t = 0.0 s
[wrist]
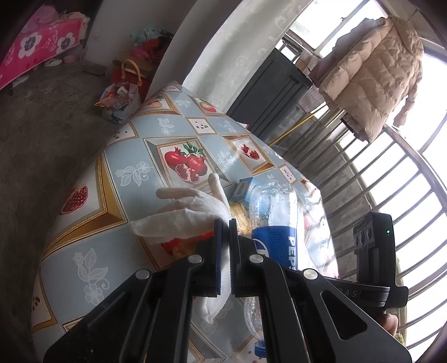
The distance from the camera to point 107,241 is 5.8 in.
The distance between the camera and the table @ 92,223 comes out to 5.7 in.
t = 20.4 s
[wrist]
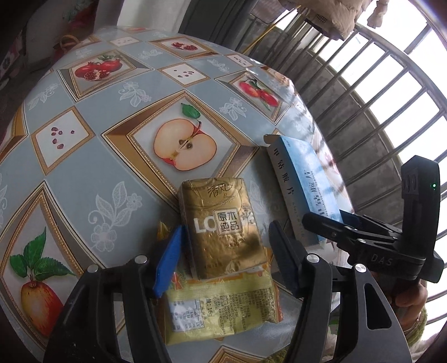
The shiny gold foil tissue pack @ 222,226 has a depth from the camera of 4.4 in.
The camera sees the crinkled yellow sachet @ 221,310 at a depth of 4.0 in.
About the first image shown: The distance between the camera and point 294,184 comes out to 19.3 in.
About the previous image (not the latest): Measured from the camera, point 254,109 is 38.0 in away.
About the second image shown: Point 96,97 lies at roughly 5.7 in from the camera.
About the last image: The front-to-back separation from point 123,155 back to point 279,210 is 2.0 in.
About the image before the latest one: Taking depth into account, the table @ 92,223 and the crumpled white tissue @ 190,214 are 4.9 in apart.
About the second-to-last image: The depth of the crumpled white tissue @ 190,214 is 5.1 in.
